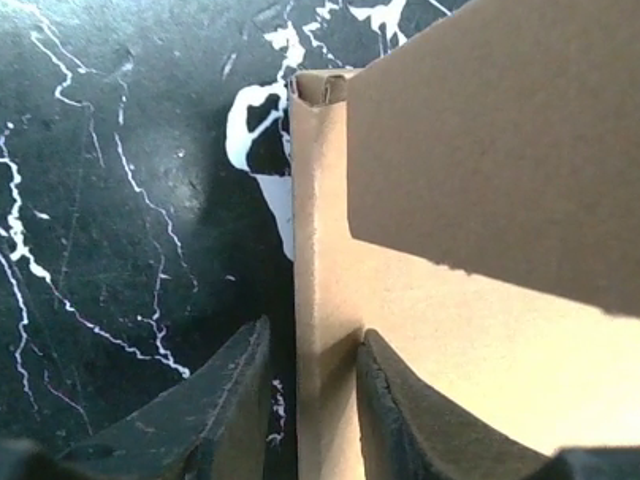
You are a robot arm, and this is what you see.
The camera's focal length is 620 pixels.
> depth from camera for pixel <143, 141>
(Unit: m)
0.139 meters
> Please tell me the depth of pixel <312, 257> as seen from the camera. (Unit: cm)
14.6 centimeters
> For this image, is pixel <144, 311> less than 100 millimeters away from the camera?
No
